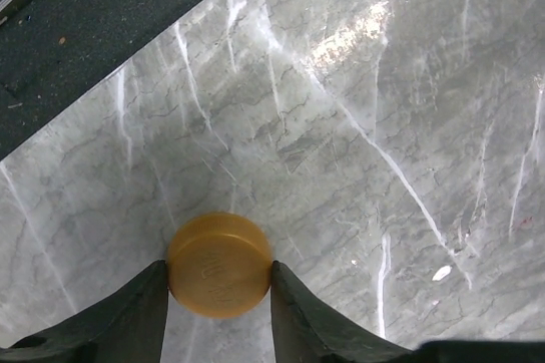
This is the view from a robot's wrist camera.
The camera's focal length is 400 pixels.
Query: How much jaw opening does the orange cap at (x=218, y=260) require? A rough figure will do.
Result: About 4 cm, judging by the image.
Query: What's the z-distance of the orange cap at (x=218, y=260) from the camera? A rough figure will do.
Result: It's 14 cm away.
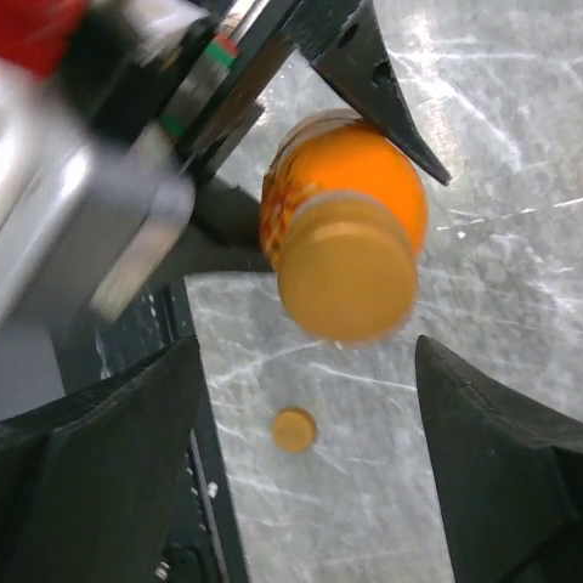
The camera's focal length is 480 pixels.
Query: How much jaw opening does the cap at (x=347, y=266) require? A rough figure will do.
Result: About 4 cm, judging by the image.
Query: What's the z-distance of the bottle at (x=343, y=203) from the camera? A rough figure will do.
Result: It's 14 cm away.
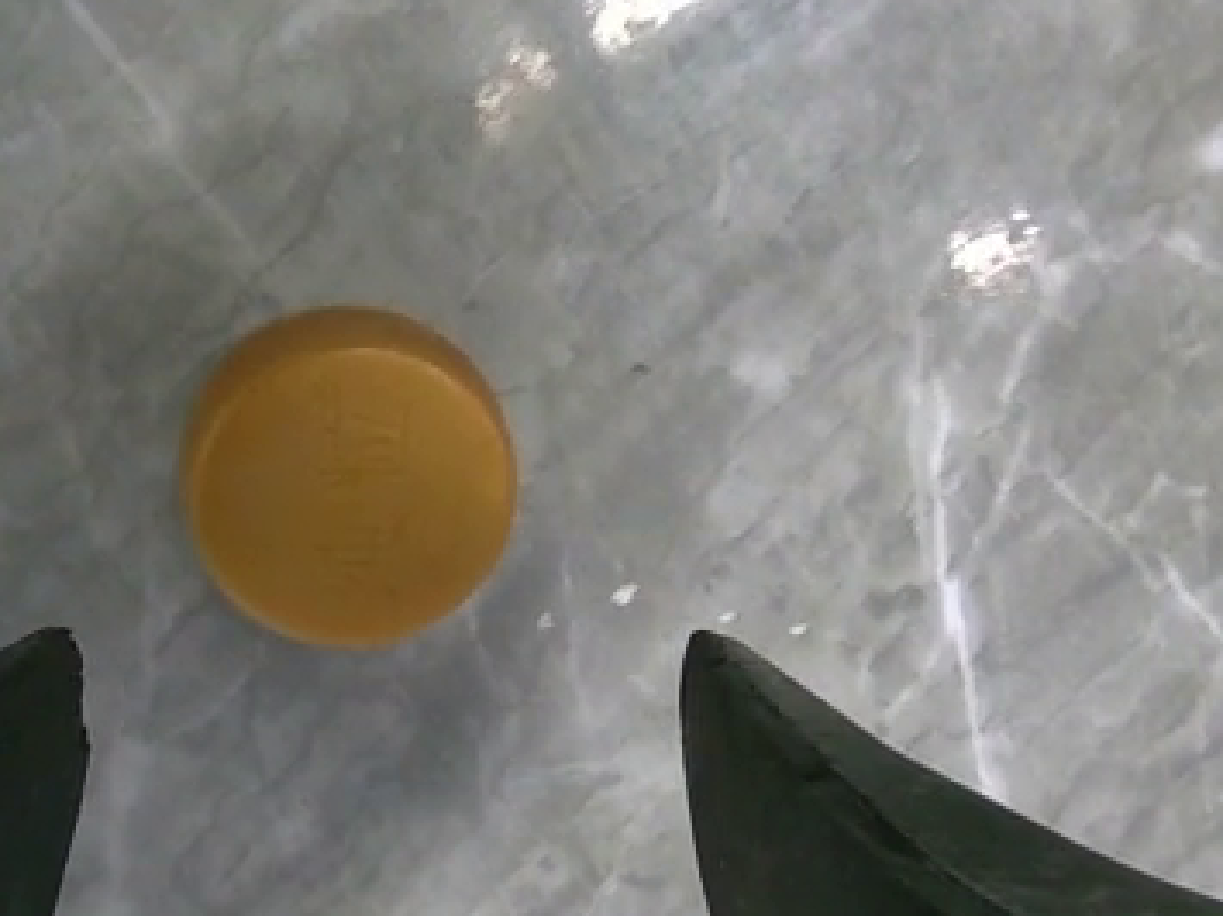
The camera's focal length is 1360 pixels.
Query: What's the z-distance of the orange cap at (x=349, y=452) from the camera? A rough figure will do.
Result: It's 16 cm away.
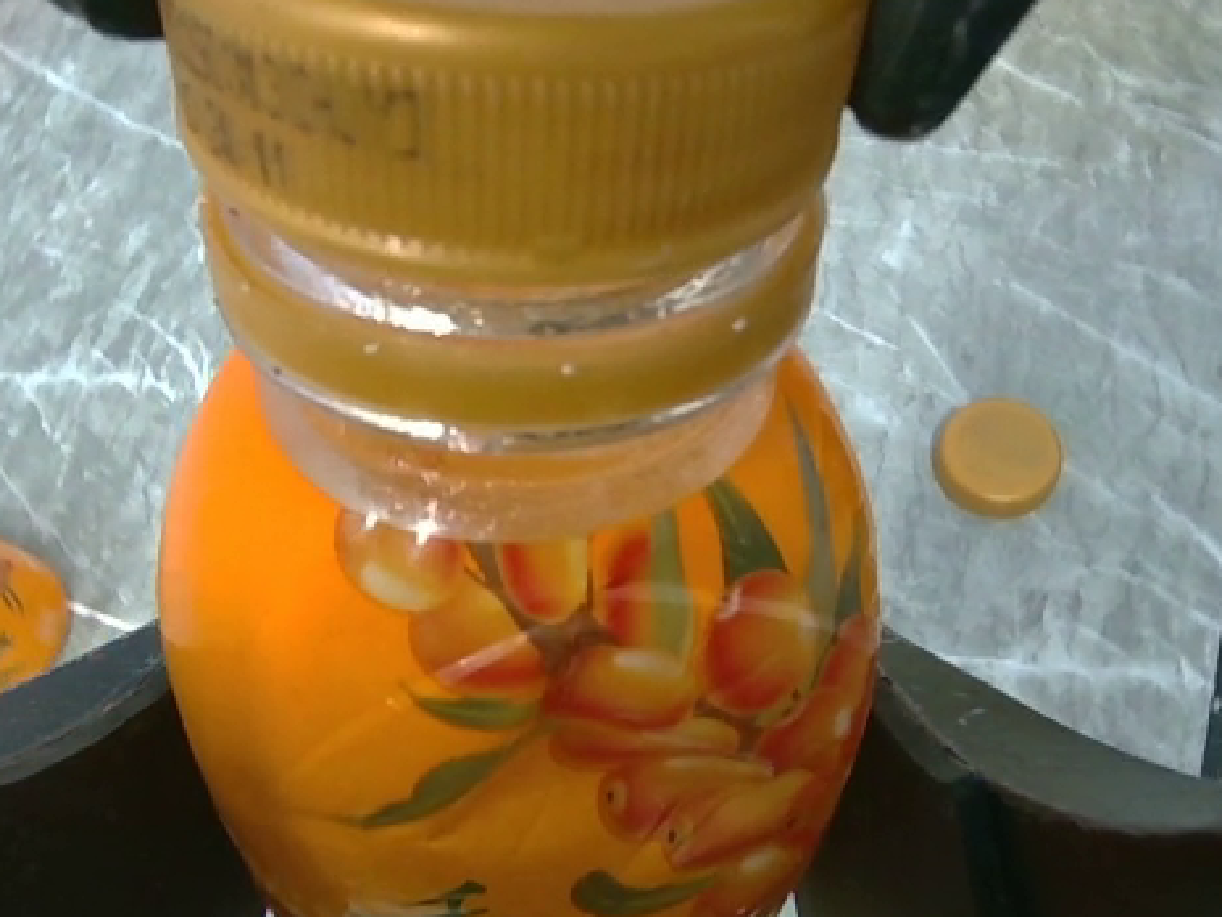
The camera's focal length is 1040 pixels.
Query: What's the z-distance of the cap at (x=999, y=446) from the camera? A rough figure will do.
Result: It's 34 cm away.
